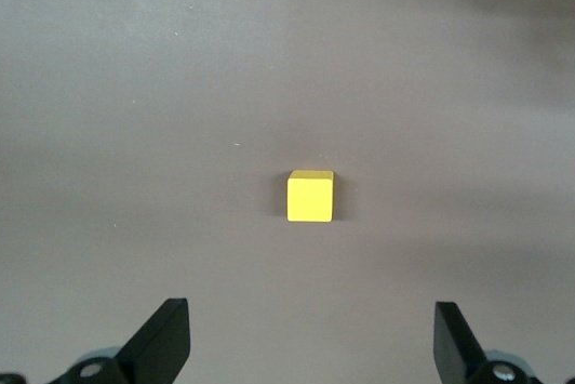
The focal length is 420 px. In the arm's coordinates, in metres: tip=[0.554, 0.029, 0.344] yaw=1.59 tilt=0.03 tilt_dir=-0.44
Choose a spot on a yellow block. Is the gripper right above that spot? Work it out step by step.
Yellow block: at (310, 187)
Where the gripper would land: (335, 167)
Offset right in the image ≈ -0.026 m
Offset up in the image ≈ -0.013 m
Image right, in the arm's axes = (cos(yaw), sin(yaw)) = (cos(1.59), sin(1.59)) = (-0.019, 1.000)
Image up, in the arm's axes = (-sin(yaw), cos(yaw)) = (-1.000, -0.019)
Move = offset right × image right + offset up × image up = -0.026 × (-0.019, 1.000) + (-0.013) × (-1.000, -0.019) = (0.013, -0.026) m
Goal = tip + move = (0.554, 0.029) + (0.013, -0.026) = (0.567, 0.003) m
Distance to move = √(0.013² + (-0.026)²) = 0.029 m
Lined up (within 0.02 m)? 0.029 ≥ 0.02, so no
